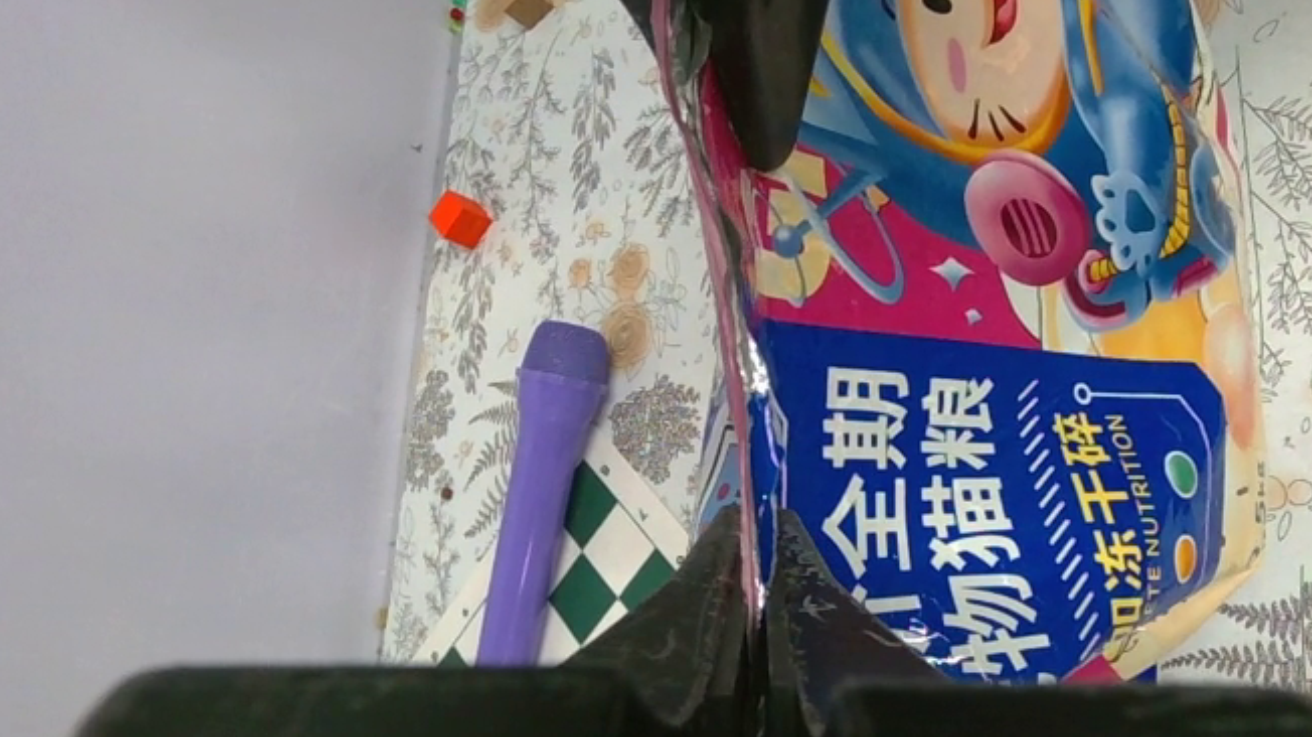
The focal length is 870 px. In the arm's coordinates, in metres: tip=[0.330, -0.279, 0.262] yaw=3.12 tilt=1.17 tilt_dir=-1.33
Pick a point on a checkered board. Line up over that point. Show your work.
Checkered board: pixel (626, 540)
Spot straight below the gripper: (1075, 580)
Gap right in the picture ~ -0.235 m
Gap up in the picture ~ 0.026 m
Picture right, in the arm's axes = (cos(yaw), sin(yaw)) = (cos(3.12), sin(3.12)) = (-1.000, 0.022)
Picture up, in the arm's axes = (-sin(yaw), cos(yaw)) = (-0.022, -1.000)
Move = gap right * picture right + gap up * picture up = -0.235 * (-1.000, 0.022) + 0.026 * (-0.022, -1.000) = (0.234, -0.031) m
New position = tip + move = (0.330, -0.279) + (0.234, -0.031) = (0.564, -0.310) m
Distance to move = sqrt(0.234**2 + (-0.031)**2) = 0.236 m
Lined up to begin with (within 0.02 m)? 0.236 >= 0.02, so no
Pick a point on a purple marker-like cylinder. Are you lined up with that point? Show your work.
Purple marker-like cylinder: pixel (562, 375)
Spot straight below the gripper: (1075, 580)
Gap right in the picture ~ -0.247 m
Gap up in the picture ~ 0.112 m
Picture right, in the arm's axes = (cos(yaw), sin(yaw)) = (cos(3.12), sin(3.12)) = (-1.000, 0.022)
Picture up, in the arm's axes = (-sin(yaw), cos(yaw)) = (-0.022, -1.000)
Move = gap right * picture right + gap up * picture up = -0.247 * (-1.000, 0.022) + 0.112 * (-0.022, -1.000) = (0.245, -0.117) m
New position = tip + move = (0.330, -0.279) + (0.245, -0.117) = (0.575, -0.396) m
Distance to move = sqrt(0.245**2 + (-0.117)**2) = 0.272 m
Lined up (within 0.02 m)? 0.272 >= 0.02, so no
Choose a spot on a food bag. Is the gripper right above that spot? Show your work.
Food bag: pixel (989, 389)
Spot straight below the gripper: (1075, 580)
Gap right in the picture ~ 0.026 m (as if seen from straight overhead; perspective puts the point's pixel left of the landing spot)
Gap up in the picture ~ 0.034 m
Picture right, in the arm's axes = (cos(yaw), sin(yaw)) = (cos(3.12), sin(3.12)) = (-1.000, 0.022)
Picture up, in the arm's axes = (-sin(yaw), cos(yaw)) = (-0.022, -1.000)
Move = gap right * picture right + gap up * picture up = 0.026 * (-1.000, 0.022) + 0.034 * (-0.022, -1.000) = (-0.027, -0.033) m
New position = tip + move = (0.330, -0.279) + (-0.027, -0.033) = (0.303, -0.312) m
Distance to move = sqrt((-0.027)**2 + (-0.033)**2) = 0.043 m
Lined up (within 0.02 m)? 0.043 >= 0.02, so no
